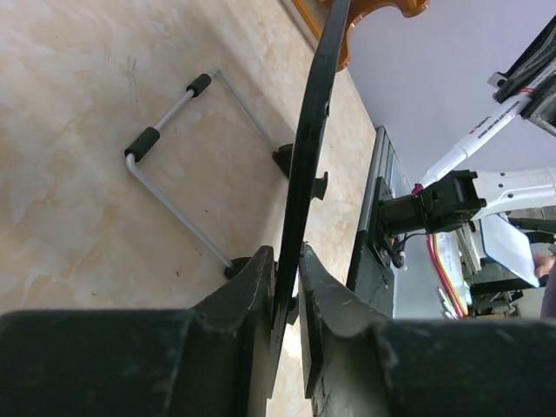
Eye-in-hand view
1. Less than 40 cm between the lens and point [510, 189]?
No
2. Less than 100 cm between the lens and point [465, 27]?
Yes
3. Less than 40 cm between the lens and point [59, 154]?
Yes
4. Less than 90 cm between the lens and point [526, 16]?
Yes
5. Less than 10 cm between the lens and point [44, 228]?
No
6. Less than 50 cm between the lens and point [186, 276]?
Yes
